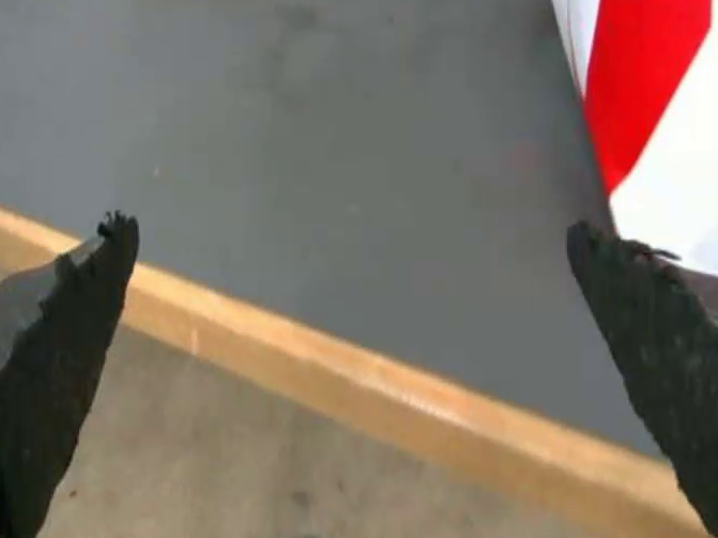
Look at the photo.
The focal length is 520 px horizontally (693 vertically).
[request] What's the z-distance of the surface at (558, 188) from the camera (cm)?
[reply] That's 25.3 cm.
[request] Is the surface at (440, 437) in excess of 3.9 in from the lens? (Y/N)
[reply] Y
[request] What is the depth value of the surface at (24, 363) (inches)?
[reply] It's about 3.0 in away.
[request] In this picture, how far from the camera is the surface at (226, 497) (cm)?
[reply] It's 93.6 cm away.
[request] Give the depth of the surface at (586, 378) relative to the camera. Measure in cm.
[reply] Roughly 19.3 cm from the viewpoint.
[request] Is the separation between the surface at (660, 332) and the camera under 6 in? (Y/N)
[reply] Y
